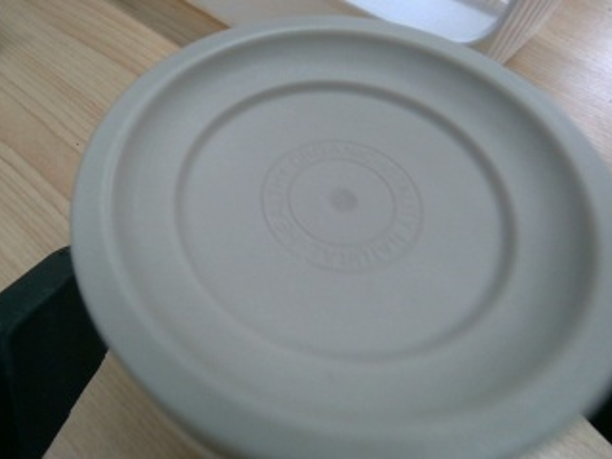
Depth reading at the spot at pixel <148, 438>? A rough figure will do. Don't use digits. Answer: five inches
Depth reading at the spot at pixel <21, 234>? A rough figure will do. Don't use digits. Answer: six inches
What's the 3D distance the spot at pixel <549, 65> to the spot at pixel <83, 412>? A rough figure will do. Don't use digits. Answer: ten inches
4 inches: is the spot at pixel <291, 431> farther than that from the camera? Answer: no
What's the camera's distance to the spot at pixel <83, 412>? A rough figure will do. Don't use digits. Answer: five inches
the spot at pixel <115, 414> further than 10 inches from cam Answer: no
What's the depth of the spot at pixel <549, 65> in this frame? A rough figure will do. Don't use digits. Answer: nine inches
What's the distance to the spot at pixel <79, 431> from the camera position? A rough figure will do. Don't use digits. Answer: four inches
